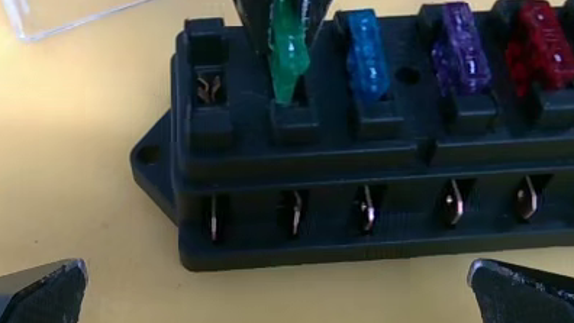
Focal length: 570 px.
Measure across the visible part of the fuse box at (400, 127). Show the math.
Real span ~ 5.3 cm
Edge pixels: (393, 17), (409, 256)
Span in pixels = sqrt((409 - 393)**2 + (256 - 17)**2) = 240 px
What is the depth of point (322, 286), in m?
0.129
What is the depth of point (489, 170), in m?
0.117
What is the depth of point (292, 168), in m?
0.112
